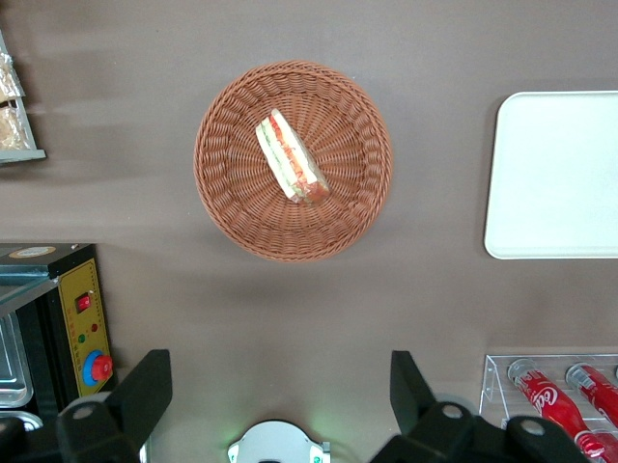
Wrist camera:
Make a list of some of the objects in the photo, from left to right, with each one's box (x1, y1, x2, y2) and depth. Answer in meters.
- light gray rack: [0, 32, 46, 165]; 0.567 m
- round wicker basket: [194, 61, 392, 261]; 0.578 m
- wrapped sandwich: [256, 109, 329, 204]; 0.494 m
- clear plastic bin: [479, 354, 618, 435]; 0.709 m
- white rectangular tray: [485, 91, 618, 259]; 0.606 m
- red soda bottle: [507, 359, 606, 458]; 0.585 m
- red soda bottle: [566, 363, 618, 427]; 0.664 m

